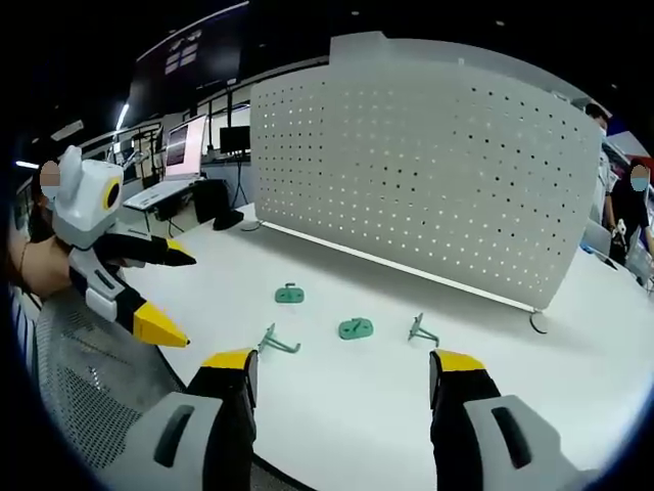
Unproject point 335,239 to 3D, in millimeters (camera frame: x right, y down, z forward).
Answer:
(-8, -24, 449)

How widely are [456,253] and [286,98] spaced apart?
0.443 m

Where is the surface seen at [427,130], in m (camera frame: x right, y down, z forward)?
(0.131, -0.181, 0.268)

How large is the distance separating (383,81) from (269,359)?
429mm

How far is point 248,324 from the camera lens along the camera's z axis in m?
0.269

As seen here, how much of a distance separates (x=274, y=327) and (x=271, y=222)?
33.7 cm

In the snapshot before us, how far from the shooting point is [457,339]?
25.2cm

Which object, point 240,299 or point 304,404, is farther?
point 240,299

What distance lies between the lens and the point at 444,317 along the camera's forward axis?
0.290m

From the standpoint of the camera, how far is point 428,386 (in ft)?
0.644

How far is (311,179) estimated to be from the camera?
16.35 inches

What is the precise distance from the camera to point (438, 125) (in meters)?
0.256

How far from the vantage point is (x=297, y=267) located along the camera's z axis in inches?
15.51

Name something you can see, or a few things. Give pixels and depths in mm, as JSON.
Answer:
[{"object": "white perforated mounting plate", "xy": [429, 164], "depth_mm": 291}]

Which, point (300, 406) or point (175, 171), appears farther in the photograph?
point (175, 171)

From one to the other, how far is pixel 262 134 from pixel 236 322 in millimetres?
407

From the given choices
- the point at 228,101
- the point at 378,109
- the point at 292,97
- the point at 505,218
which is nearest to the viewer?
the point at 505,218

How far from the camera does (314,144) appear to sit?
376mm
